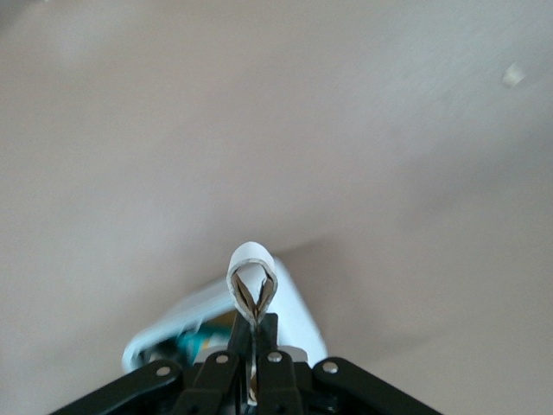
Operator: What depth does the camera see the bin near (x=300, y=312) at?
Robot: Roughly 14.6 inches.
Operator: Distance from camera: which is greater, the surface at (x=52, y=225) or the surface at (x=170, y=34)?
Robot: The surface at (x=52, y=225).
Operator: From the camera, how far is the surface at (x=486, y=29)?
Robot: Roughly 12.7 inches.
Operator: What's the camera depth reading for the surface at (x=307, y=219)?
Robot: Roughly 14.9 inches.
